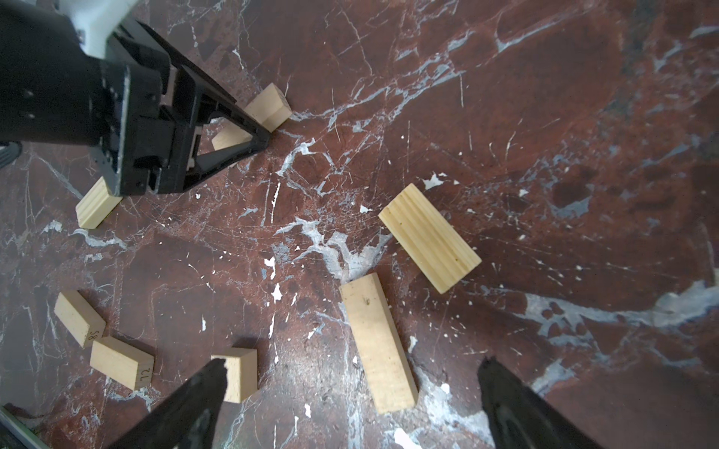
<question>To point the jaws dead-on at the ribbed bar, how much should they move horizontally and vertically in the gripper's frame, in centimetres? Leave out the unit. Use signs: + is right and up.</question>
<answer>5.0, 1.3</answer>
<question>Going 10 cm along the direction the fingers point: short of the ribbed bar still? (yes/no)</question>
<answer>No.</answer>
